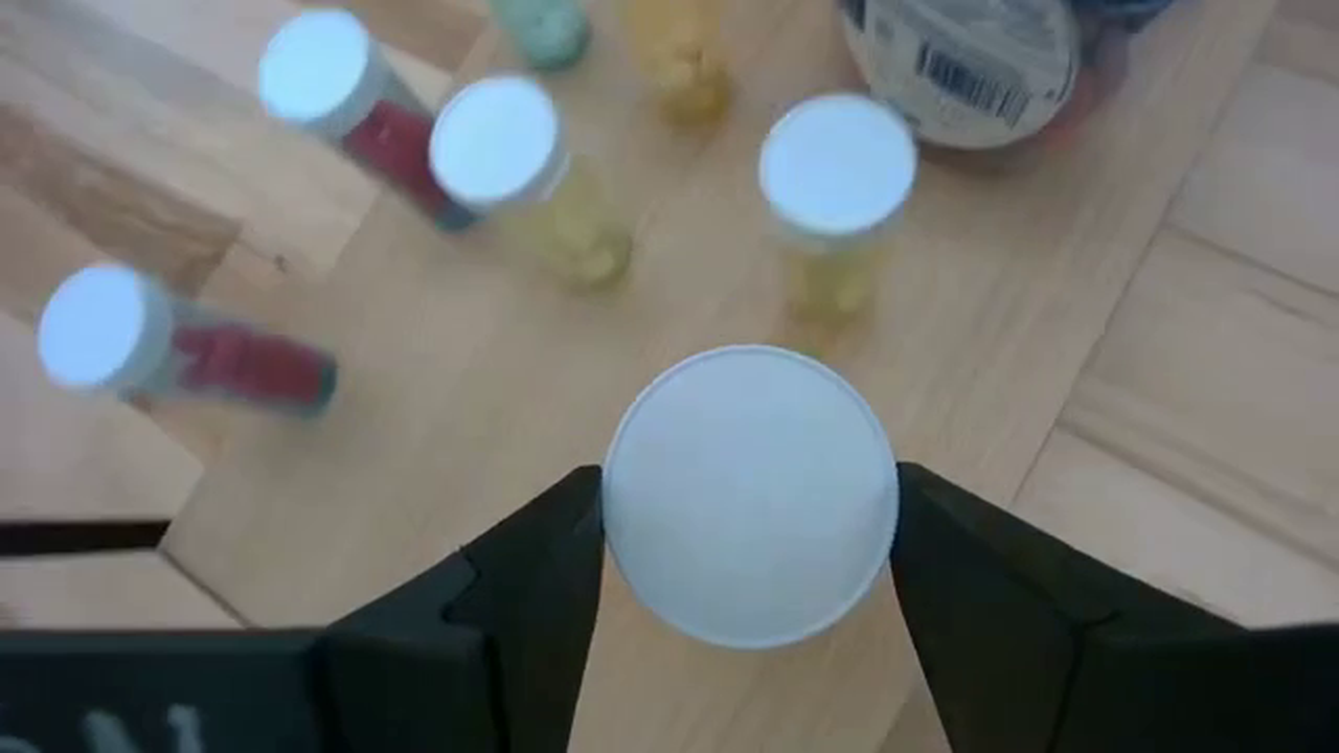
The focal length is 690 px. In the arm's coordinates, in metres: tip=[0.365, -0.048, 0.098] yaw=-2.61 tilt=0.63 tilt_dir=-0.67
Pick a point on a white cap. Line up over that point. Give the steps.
White cap: at (626, 521)
Going straight down, the gripper lands at: (743, 494)
Offset right in the picture ≈ -0.016 m
Offset up in the picture ≈ -0.005 m
Picture right, in the arm's axes = (cos(yaw), sin(yaw)) = (cos(-2.61), sin(-2.61)) = (-0.862, -0.507)
Picture up, in the arm's axes = (-sin(yaw), cos(yaw)) = (0.507, -0.862)
Move = offset right × picture right + offset up × picture up = -0.016 × (-0.862, -0.507) + (-0.005) × (0.507, -0.862) = (0.011, 0.012) m
Goal = tip + move = (0.365, -0.048) + (0.011, 0.012) = (0.376, -0.036) m
Length of the move = √(0.011² + 0.012²) = 0.016 m
Lined up before the move (within 0.02 m)? 0.016 < 0.02, so yes
